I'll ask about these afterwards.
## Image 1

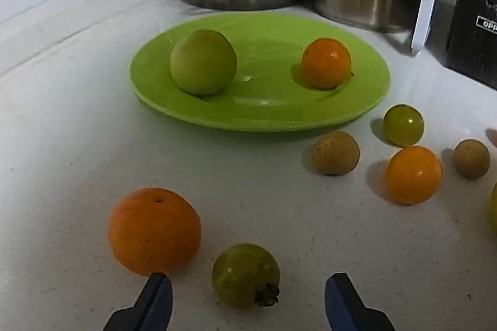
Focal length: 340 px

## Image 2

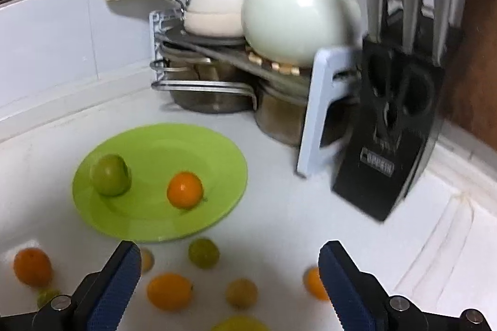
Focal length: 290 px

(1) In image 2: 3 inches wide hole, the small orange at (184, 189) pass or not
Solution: Yes
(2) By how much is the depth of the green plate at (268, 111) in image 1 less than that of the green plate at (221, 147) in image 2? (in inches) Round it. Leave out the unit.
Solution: 7
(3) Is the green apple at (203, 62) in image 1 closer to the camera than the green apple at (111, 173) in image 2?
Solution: Yes
